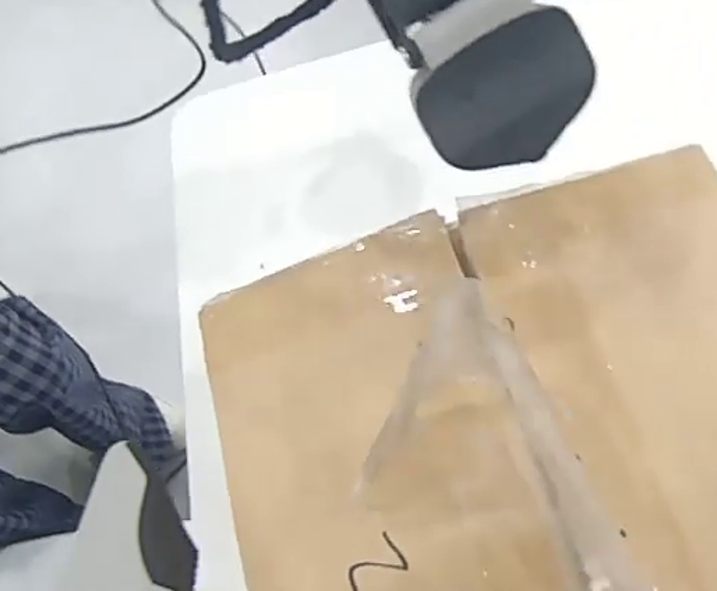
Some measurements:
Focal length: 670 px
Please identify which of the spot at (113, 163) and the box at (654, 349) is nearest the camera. The box at (654, 349) is in front.
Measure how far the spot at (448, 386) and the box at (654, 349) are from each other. Roughly 8.3 cm in a straight line.
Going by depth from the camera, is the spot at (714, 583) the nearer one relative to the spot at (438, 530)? yes
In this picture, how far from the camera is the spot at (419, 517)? I'd say 24.1 cm.
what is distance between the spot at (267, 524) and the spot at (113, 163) It's about 138.8 cm.
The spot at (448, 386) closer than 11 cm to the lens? no
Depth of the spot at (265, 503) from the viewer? 26.5 cm from the camera.
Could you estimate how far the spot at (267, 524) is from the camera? Around 26.0 cm.
